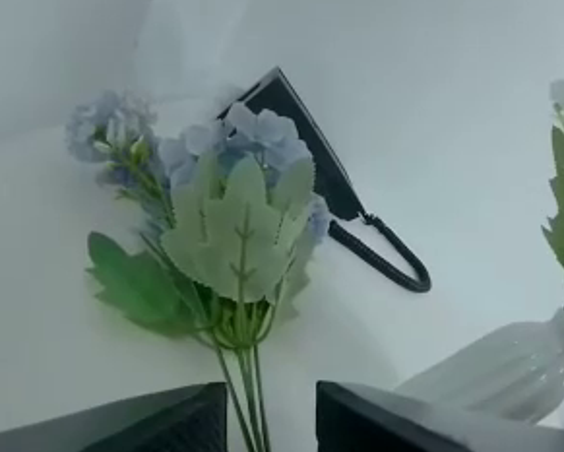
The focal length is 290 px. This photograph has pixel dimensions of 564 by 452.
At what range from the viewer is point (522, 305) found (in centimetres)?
47.5

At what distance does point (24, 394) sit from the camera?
0.262 ft

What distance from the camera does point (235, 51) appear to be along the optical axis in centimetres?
40.0

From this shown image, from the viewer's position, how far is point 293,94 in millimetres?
304

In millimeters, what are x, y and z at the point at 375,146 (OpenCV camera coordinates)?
(139, -120, 422)

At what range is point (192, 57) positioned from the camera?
342mm

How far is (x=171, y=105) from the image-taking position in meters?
0.341

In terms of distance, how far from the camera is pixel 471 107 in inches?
14.28

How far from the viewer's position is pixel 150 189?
150 mm

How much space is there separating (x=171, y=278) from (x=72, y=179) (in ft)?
0.347

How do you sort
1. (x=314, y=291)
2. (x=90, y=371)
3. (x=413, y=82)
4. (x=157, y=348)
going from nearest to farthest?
(x=90, y=371) < (x=157, y=348) < (x=314, y=291) < (x=413, y=82)

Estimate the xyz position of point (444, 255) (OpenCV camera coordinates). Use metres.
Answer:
(0.284, 0.048, 0.472)

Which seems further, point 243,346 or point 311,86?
point 311,86

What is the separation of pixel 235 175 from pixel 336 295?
151 mm

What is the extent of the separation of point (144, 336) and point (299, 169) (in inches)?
4.72

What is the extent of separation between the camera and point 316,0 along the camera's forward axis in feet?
1.140

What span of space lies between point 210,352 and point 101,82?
289mm

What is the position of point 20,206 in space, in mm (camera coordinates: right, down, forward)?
(-148, -13, 132)

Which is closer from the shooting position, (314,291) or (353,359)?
(353,359)

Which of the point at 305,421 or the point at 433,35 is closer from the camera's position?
the point at 305,421

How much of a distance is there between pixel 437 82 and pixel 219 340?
0.423 metres

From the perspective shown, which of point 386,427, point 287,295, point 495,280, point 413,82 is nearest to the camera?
point 386,427

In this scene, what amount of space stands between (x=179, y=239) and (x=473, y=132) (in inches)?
17.16
